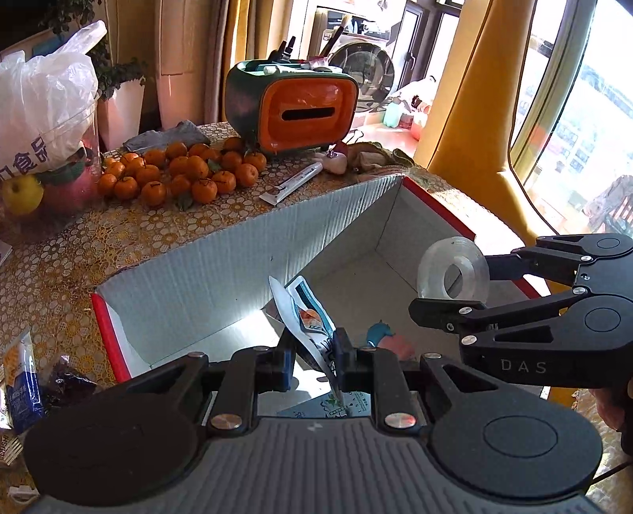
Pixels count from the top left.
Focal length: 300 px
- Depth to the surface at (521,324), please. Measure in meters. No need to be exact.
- 0.11 meters.
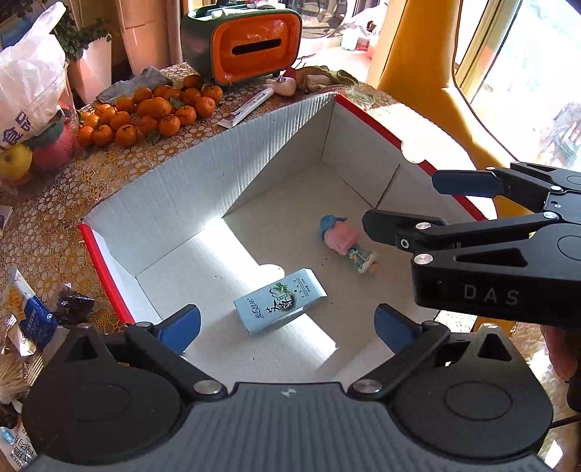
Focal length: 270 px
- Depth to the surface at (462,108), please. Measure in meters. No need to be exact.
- 0.52 meters.
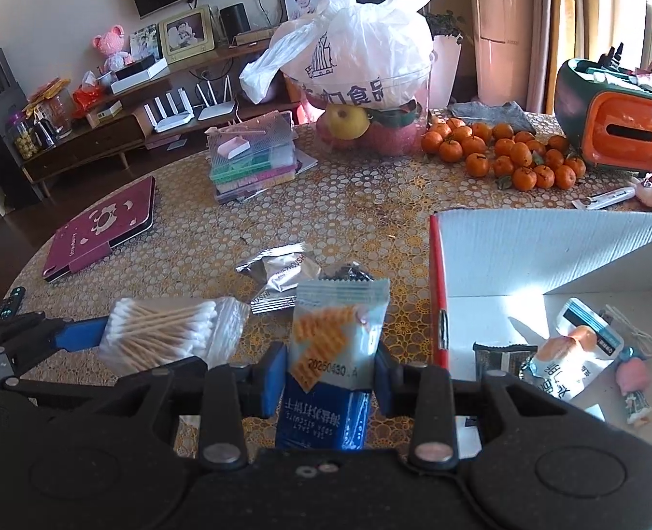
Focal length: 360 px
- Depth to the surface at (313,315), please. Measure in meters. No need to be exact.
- 0.14 meters.
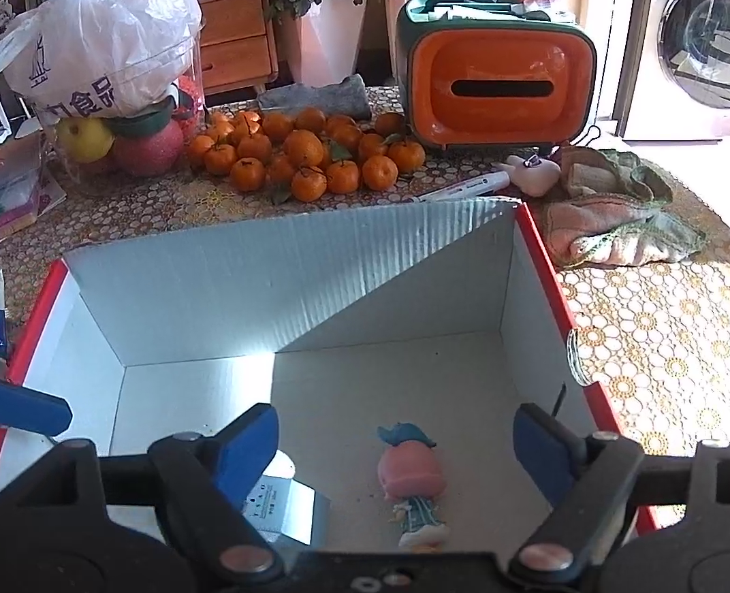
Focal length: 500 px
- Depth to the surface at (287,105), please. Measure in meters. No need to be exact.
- 0.61 meters.
